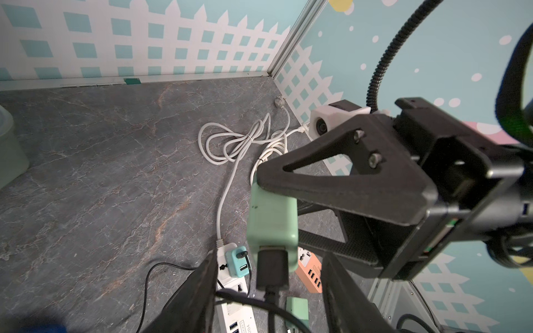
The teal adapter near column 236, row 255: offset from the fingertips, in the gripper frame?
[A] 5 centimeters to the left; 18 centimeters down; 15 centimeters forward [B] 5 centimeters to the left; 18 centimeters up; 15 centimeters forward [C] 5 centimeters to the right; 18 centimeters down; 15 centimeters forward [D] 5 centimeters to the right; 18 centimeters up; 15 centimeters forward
[A]
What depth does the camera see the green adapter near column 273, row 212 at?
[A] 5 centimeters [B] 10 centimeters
[B]
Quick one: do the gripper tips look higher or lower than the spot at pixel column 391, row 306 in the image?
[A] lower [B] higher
[B]
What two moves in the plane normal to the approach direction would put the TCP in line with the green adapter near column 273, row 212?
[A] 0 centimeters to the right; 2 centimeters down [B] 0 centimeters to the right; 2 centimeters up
[B]
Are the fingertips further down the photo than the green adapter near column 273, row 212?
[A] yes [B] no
[A]
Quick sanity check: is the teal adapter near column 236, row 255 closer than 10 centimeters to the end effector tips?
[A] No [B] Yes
[A]
